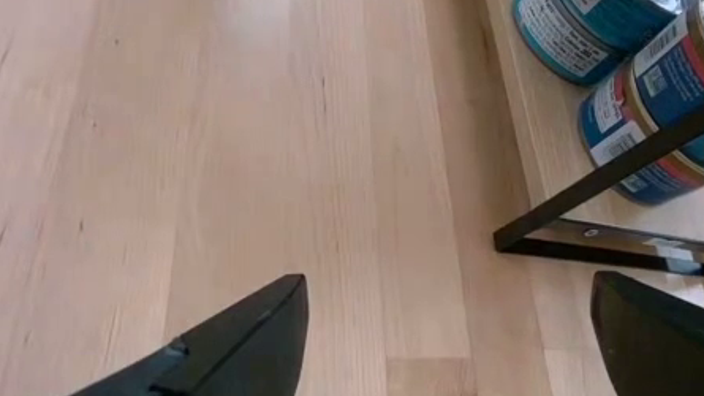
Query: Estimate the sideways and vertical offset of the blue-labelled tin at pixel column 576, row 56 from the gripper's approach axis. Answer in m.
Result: Go 0.090 m right and 0.034 m up.
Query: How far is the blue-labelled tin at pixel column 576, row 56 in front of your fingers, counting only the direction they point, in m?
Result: 0.212 m or so.
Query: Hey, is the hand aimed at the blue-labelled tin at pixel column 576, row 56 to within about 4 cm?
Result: No.
